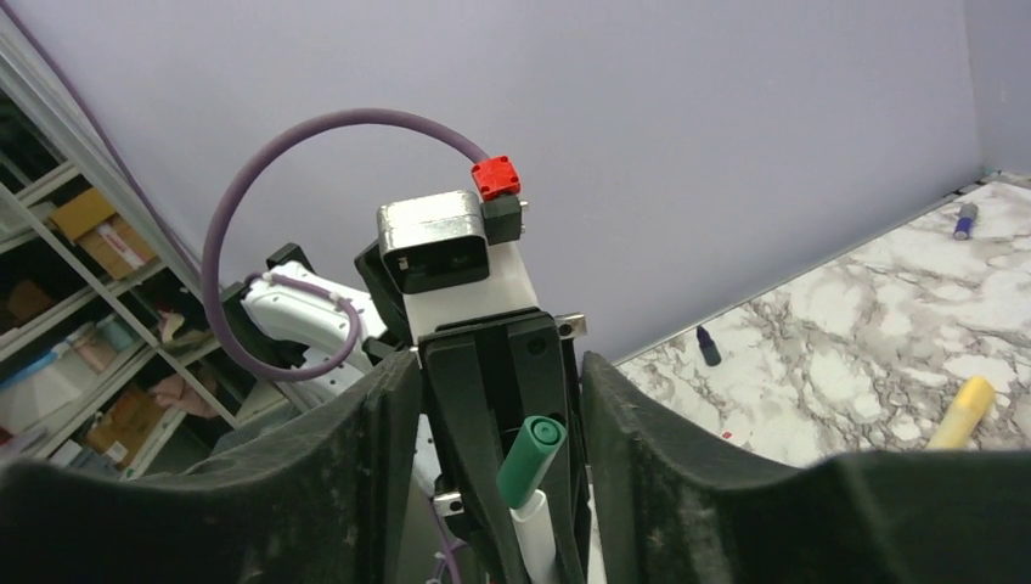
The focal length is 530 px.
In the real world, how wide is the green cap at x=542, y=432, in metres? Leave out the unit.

0.012

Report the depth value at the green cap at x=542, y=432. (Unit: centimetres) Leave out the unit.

14.7

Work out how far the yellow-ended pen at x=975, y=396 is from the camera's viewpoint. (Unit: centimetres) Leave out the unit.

46.9

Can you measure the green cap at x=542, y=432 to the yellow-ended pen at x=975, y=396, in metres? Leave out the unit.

0.520

